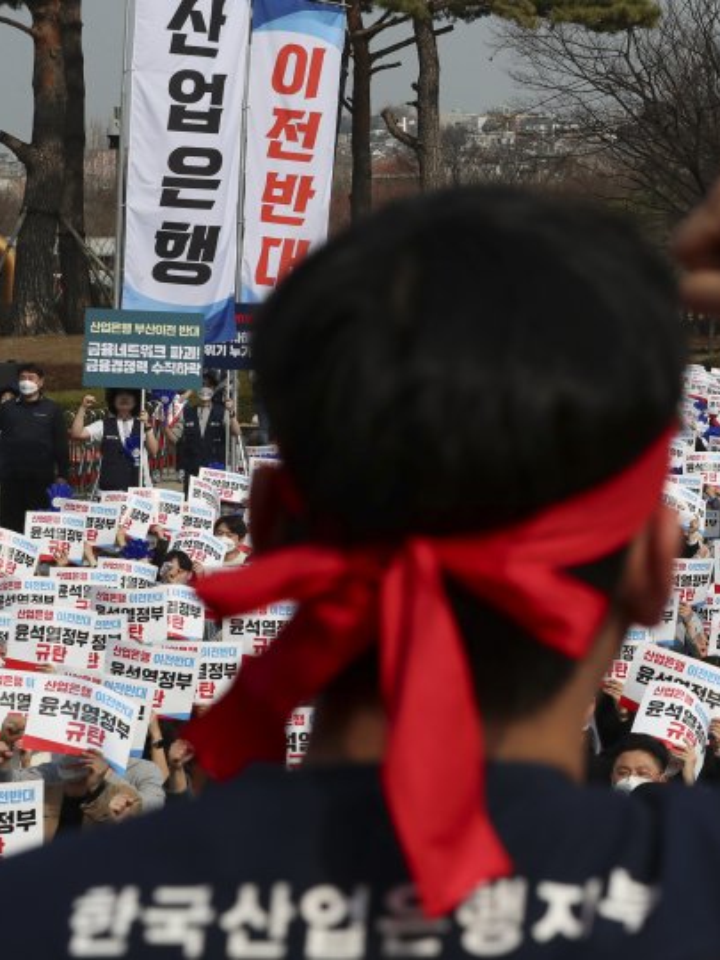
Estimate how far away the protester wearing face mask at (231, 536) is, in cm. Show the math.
Opposite edges: (231, 514), (231, 565)
Real size ~ 36.6 cm
Size in pixels = 565 - 514 = 51 px
Focal length ~ 2300 px
Distance = focal length * real size / size in pixels = 2300 * 36.6 / 51 = 1650.6 cm
